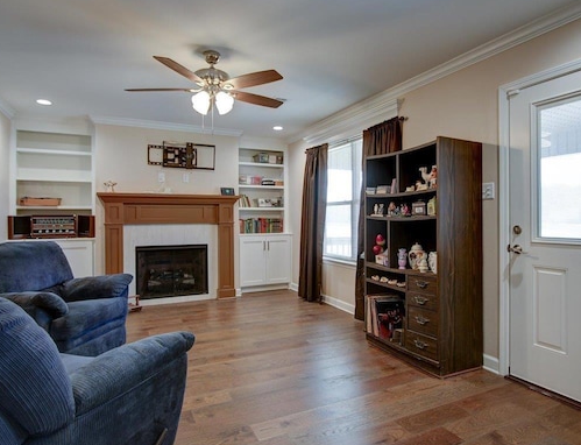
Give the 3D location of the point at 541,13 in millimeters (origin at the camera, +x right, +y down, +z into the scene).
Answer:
(1624, -1346, 2262)

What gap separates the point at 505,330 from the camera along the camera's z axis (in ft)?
8.47

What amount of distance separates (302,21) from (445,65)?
1.37 metres

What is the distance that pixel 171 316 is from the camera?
440 cm

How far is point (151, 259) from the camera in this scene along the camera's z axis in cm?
514

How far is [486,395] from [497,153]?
171 centimetres

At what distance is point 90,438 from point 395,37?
287 cm

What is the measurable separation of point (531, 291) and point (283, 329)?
2.31 metres

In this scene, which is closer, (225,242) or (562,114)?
(562,114)

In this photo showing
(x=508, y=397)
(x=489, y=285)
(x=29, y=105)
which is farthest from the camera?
(x=29, y=105)

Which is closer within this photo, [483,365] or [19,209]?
[483,365]

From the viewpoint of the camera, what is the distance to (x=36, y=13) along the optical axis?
2434 mm

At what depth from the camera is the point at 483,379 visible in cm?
255

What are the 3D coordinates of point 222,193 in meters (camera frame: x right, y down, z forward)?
(-1.00, -0.43, 5.49)

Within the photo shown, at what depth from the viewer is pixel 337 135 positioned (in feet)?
15.4

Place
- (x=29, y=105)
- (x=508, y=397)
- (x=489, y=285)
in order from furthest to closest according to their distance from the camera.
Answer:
(x=29, y=105)
(x=489, y=285)
(x=508, y=397)

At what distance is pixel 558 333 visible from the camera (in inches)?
89.7

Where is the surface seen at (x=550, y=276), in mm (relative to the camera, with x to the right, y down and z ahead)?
(1742, 363, 2331)

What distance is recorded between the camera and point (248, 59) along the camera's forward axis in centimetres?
305

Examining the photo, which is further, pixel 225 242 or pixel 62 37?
pixel 225 242

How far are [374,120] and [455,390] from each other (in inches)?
111

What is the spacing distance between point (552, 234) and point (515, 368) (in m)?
1.00

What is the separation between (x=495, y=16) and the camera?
7.62 ft
